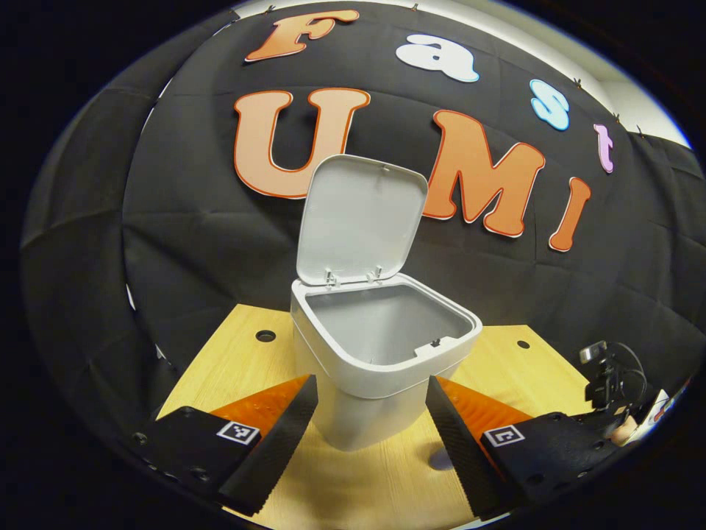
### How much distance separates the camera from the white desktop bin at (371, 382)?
Around 19.8 cm

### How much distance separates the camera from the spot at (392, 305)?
Around 47.0 cm

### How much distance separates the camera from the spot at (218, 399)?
Around 37.1 cm

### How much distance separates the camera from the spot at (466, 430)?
Around 7.1 cm

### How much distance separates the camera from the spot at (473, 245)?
Around 62.5 cm

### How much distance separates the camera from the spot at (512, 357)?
Around 61.2 cm

